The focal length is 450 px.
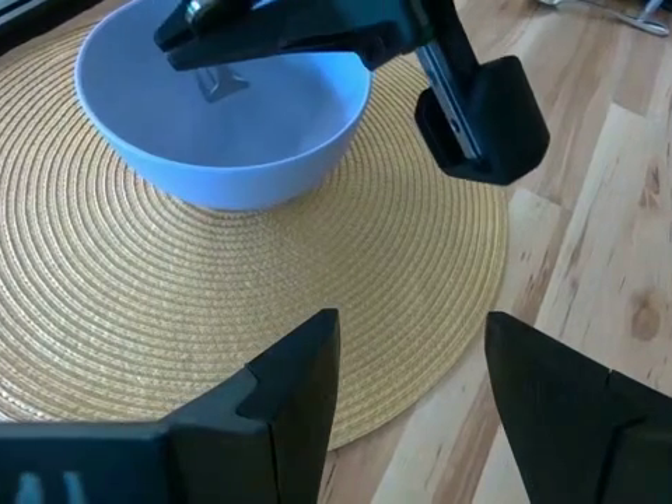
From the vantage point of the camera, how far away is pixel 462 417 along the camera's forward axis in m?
0.240

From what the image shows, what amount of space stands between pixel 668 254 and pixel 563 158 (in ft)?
0.344

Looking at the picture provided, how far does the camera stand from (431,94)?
0.183 metres

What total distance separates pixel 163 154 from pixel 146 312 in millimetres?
96

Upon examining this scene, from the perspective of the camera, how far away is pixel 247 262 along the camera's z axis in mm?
278

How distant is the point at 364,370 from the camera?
24.9 centimetres

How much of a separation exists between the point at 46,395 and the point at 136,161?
12.2 centimetres

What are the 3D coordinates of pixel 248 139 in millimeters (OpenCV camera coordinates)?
(-57, -75, 307)

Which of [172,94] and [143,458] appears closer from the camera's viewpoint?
[143,458]

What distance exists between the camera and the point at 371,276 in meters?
0.279

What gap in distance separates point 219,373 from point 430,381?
0.374 ft

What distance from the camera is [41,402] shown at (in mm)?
231

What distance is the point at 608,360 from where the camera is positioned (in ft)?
0.856

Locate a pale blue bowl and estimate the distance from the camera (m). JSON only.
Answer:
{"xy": [221, 133], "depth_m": 0.307}

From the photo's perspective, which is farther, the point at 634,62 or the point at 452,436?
the point at 634,62

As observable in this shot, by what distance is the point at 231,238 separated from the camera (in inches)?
11.27

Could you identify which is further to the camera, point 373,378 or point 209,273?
point 209,273

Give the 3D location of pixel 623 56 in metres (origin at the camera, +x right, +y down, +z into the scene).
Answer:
(0.287, -0.196, 0.426)

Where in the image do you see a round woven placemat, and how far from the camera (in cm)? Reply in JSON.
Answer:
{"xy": [95, 293], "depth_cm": 26.2}
